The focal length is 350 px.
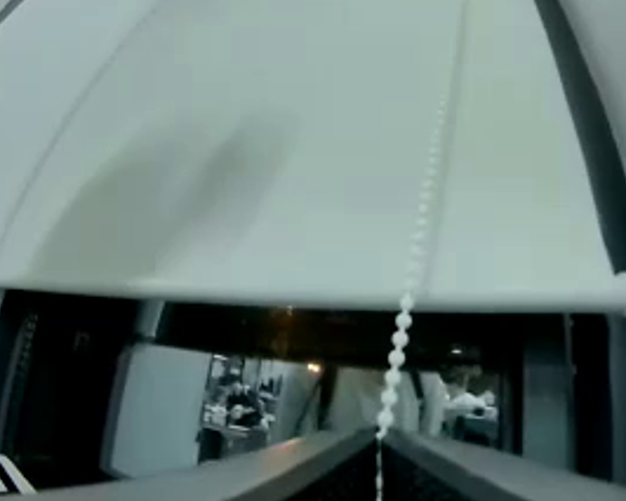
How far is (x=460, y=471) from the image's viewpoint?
0.236ft

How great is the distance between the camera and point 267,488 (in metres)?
0.07

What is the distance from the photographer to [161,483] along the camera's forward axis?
6.7 cm

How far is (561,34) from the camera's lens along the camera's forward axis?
26.5 cm

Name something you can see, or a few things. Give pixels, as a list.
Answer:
- partly lowered roller blind (314, 158)

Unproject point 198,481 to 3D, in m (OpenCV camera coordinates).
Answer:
(-0.027, 0.051, 0.071)

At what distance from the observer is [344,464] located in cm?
8.7

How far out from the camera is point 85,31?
57.2 centimetres

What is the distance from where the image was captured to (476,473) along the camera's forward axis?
69 mm

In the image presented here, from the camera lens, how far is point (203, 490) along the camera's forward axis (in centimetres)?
6.7
